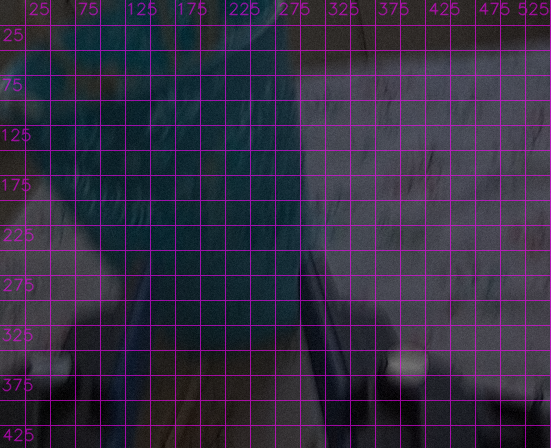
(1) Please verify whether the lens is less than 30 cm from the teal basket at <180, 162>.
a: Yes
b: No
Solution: a
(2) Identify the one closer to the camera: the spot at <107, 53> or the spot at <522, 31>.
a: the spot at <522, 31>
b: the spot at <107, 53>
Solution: b
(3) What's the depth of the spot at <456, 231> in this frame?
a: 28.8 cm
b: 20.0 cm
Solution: a
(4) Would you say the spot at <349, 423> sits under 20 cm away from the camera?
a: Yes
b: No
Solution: a
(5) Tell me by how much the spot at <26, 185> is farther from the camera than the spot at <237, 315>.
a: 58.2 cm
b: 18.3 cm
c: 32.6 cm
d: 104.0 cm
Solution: d
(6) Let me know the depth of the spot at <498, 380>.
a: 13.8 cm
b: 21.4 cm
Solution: b
